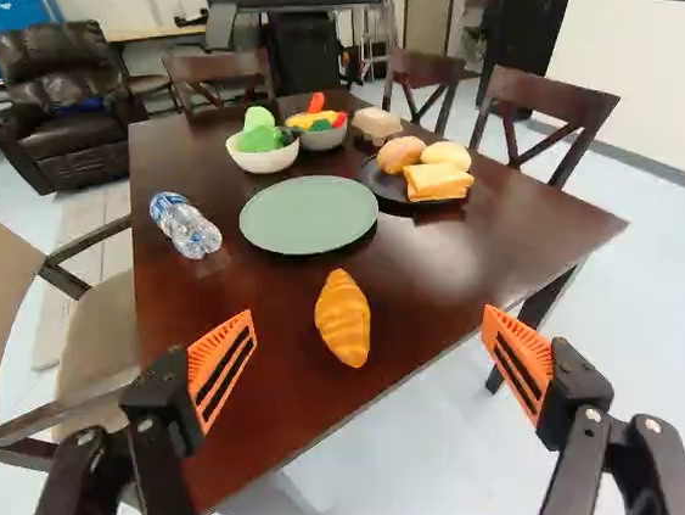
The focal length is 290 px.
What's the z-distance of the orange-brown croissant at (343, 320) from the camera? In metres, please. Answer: 0.335 m.
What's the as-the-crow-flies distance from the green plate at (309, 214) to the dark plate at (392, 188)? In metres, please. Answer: 0.193 m.
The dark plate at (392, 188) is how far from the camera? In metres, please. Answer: 0.624 m.
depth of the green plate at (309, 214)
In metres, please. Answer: 0.560 m.
